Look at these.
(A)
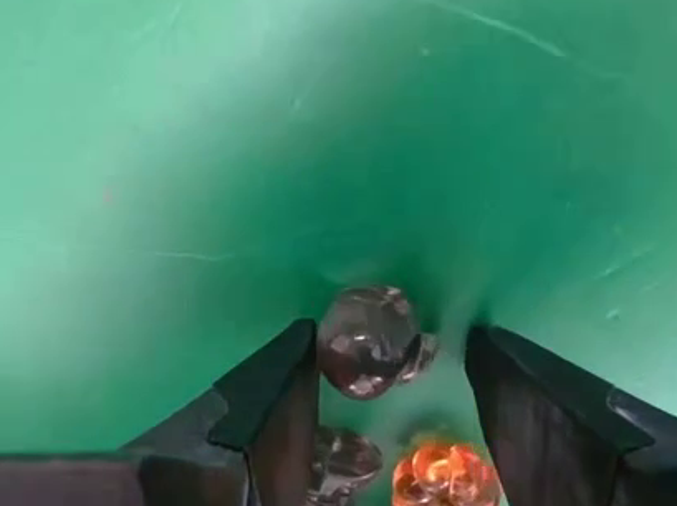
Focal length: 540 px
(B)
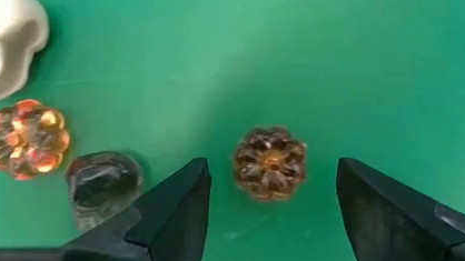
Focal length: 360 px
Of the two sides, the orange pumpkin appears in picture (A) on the right.
